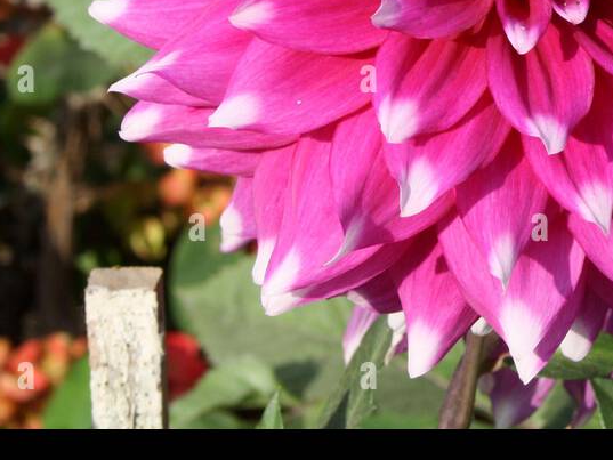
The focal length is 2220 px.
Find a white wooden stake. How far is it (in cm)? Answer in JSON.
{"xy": [127, 347], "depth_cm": 57.2}
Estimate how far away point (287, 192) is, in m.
0.511
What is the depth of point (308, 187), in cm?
50.3
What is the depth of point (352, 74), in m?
0.505
